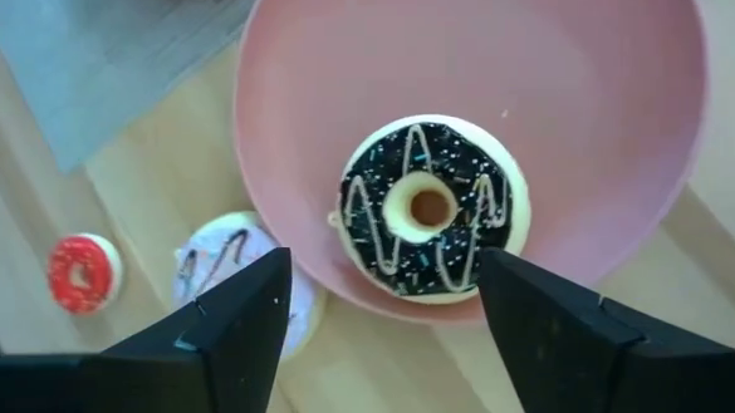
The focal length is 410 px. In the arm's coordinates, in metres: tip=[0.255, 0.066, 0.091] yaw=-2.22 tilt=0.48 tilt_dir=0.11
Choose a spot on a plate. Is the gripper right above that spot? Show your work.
Plate: pixel (583, 126)
Where the gripper would land: (434, 244)
Error right in the picture ~ 0.061 m
Error up in the picture ~ 0.051 m
Picture right, in the arm's axes = (cos(yaw), sin(yaw)) = (cos(-2.22), sin(-2.22)) = (-0.605, -0.797)
Picture up, in the arm's axes = (-sin(yaw), cos(yaw)) = (0.797, -0.605)
Move = error right * picture right + error up * picture up = 0.061 * (-0.605, -0.797) + 0.051 * (0.797, -0.605) = (0.004, -0.079) m
Goal = tip + move = (0.255, 0.066) + (0.004, -0.079) = (0.259, -0.013) m
Length of the move = sqrt(0.004**2 + (-0.079)**2) = 0.079 m
Lined up (within 0.02 m)? 0.079 >= 0.02, so no
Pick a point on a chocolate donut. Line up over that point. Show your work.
Chocolate donut: pixel (430, 209)
Where the gripper would land: (434, 244)
Error right in the picture ~ -0.004 m
Error up in the picture ~ 0.015 m
Picture right, in the arm's axes = (cos(yaw), sin(yaw)) = (cos(-2.22), sin(-2.22)) = (-0.605, -0.797)
Picture up, in the arm's axes = (-sin(yaw), cos(yaw)) = (0.797, -0.605)
Move = error right * picture right + error up * picture up = -0.004 * (-0.605, -0.797) + 0.015 * (0.797, -0.605) = (0.014, -0.006) m
Goal = tip + move = (0.255, 0.066) + (0.014, -0.006) = (0.269, 0.060) m
Length of the move = sqrt(0.014**2 + (-0.006)**2) = 0.015 m
Lined up before moving (within 0.02 m)? 0.015 < 0.02, so yes
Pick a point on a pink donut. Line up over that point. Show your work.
Pink donut: pixel (223, 257)
Where the gripper would land: (434, 244)
Error right in the picture ~ -0.107 m
Error up in the picture ~ -0.012 m
Picture right, in the arm's axes = (cos(yaw), sin(yaw)) = (cos(-2.22), sin(-2.22)) = (-0.605, -0.797)
Picture up, in the arm's axes = (-sin(yaw), cos(yaw)) = (0.797, -0.605)
Move = error right * picture right + error up * picture up = -0.107 * (-0.605, -0.797) + (-0.012) * (0.797, -0.605) = (0.055, 0.093) m
Goal = tip + move = (0.255, 0.066) + (0.055, 0.093) = (0.310, 0.159) m
Length of the move = sqrt(0.055**2 + 0.093**2) = 0.108 m
Lined up before moving (within 0.02 m)? 0.108 >= 0.02, so no
